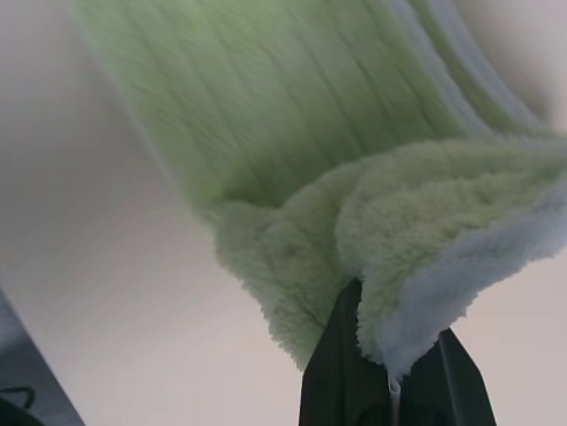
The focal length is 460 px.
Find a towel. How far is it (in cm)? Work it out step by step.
Location: (332, 121)
Opposite edges: (191, 205), (460, 19)
Size in the image = √((460 − 191)² + (205 − 19)²) = 327 px
Physical size ≈ 12.6 cm
Depth = focal length × physical size ÷ size in the image = 460 × 12.6 ÷ 327 = 17.7 cm
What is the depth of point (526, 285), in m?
0.19
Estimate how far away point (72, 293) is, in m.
0.20
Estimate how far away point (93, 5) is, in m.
0.18
